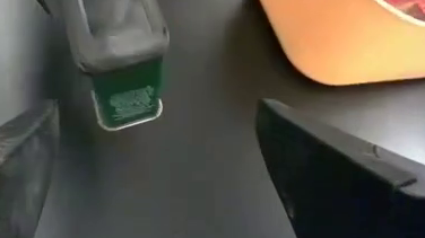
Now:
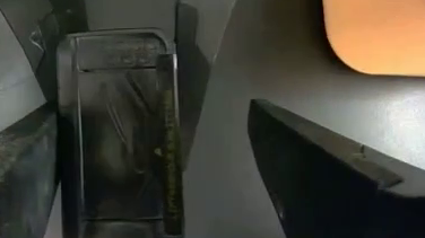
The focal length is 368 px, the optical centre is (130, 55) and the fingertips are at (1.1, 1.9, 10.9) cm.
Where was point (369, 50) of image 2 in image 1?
[330, 57]
